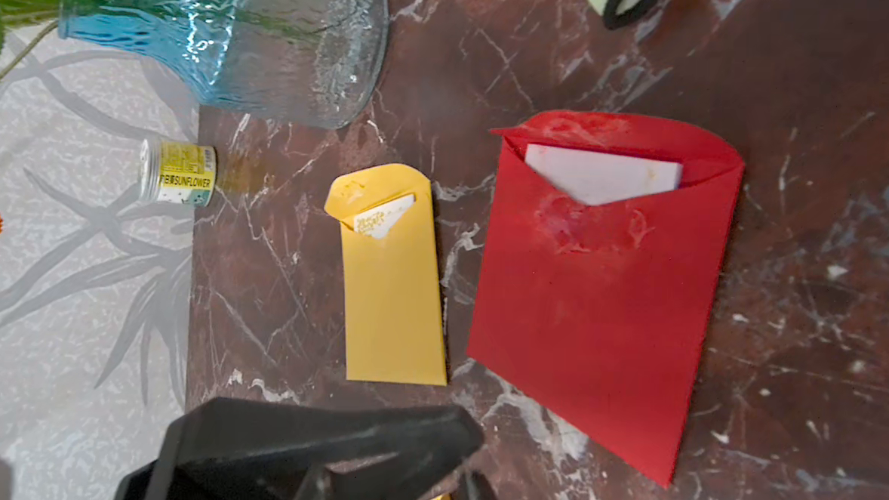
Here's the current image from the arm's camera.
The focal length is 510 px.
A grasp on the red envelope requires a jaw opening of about 106 mm.
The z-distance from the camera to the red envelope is 208 mm.
